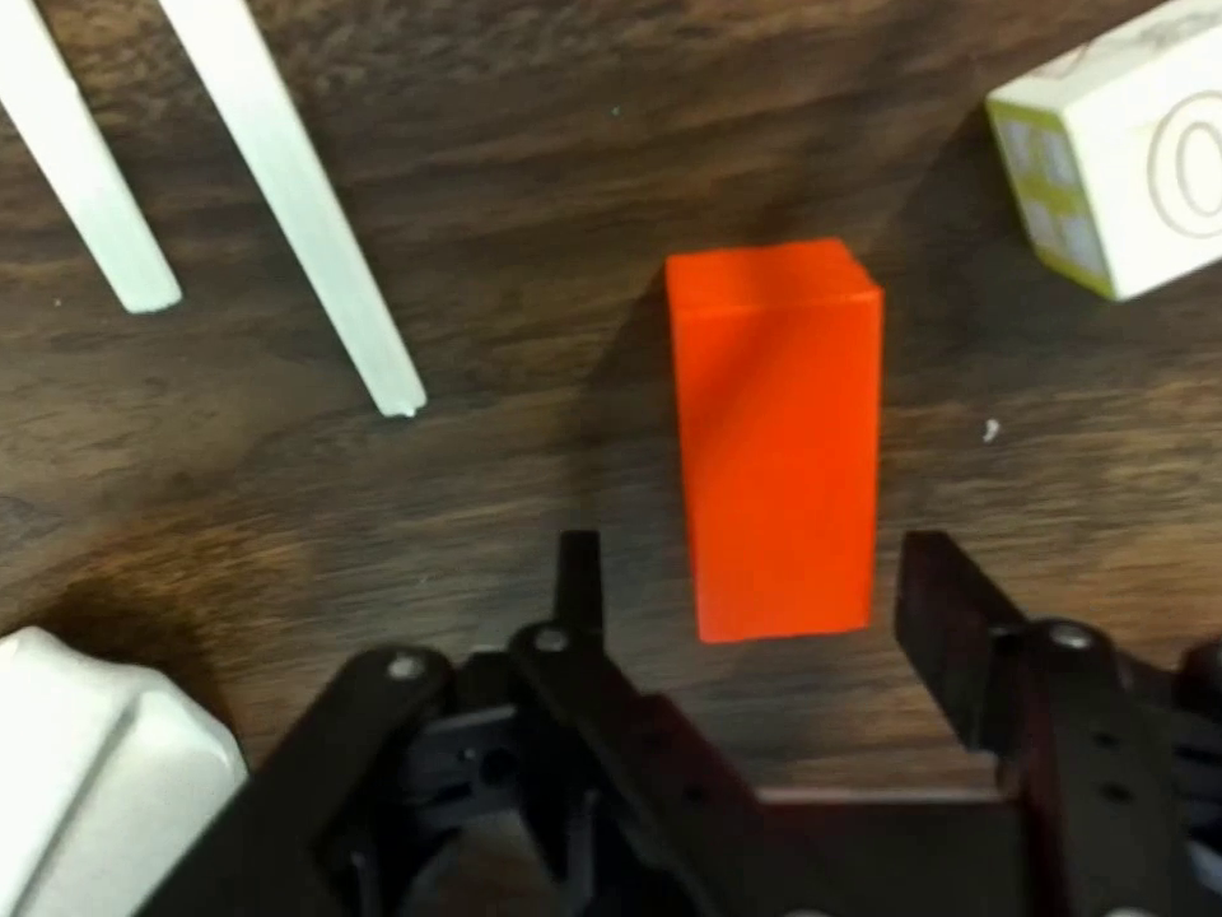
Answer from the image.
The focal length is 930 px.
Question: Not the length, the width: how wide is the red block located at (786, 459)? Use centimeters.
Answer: Close to 2.9 centimeters.

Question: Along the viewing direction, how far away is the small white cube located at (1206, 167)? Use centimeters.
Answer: Somewhere near 12.0 centimeters.

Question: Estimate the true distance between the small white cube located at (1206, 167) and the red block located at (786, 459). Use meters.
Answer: I'd say 0.065 meters.

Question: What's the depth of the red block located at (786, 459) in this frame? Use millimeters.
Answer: Roughly 136 millimeters.

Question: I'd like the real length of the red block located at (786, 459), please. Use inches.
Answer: That's around 2.5 inches.

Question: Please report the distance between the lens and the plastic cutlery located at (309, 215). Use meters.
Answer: 0.152 meters or so.

